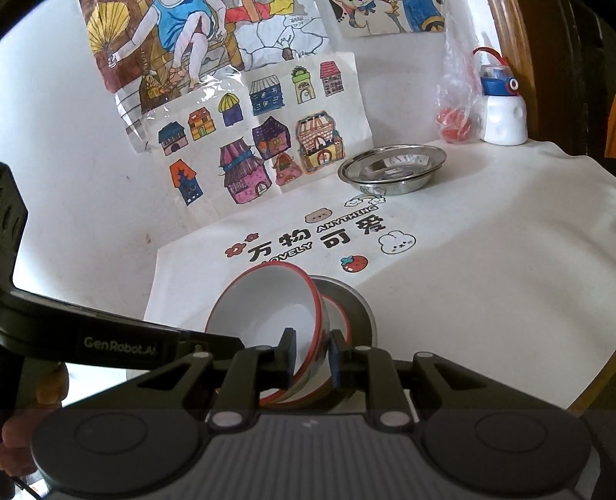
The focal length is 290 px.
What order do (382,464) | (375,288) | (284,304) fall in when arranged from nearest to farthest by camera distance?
(382,464) < (284,304) < (375,288)

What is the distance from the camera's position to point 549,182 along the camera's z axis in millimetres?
294

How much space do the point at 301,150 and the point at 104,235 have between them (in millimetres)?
405

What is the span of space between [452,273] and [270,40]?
0.436m

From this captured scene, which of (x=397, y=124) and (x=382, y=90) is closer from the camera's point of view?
(x=382, y=90)

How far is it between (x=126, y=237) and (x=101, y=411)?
51.5 centimetres

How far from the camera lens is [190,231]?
1.615 ft

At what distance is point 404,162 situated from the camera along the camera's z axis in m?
0.428

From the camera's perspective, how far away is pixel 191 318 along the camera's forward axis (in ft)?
0.998

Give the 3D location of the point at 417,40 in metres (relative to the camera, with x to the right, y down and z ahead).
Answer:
(0.207, -0.443, 0.394)

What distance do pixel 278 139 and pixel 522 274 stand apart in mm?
413

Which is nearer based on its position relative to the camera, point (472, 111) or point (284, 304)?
point (284, 304)

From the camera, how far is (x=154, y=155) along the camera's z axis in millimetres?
399

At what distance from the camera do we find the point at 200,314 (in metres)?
0.305

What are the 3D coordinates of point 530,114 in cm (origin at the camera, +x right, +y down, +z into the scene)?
(45.8, -32.0, 39.7)

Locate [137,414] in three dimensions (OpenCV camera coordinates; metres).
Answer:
(-0.040, 0.034, 0.050)

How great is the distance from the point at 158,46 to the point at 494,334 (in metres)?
0.566

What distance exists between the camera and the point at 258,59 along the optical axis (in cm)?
36.5

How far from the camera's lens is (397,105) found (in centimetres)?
46.6

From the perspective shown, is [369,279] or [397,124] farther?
[397,124]

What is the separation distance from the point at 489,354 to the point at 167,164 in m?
0.505

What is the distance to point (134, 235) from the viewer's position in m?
0.461

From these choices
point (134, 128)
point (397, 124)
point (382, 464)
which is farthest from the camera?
point (397, 124)
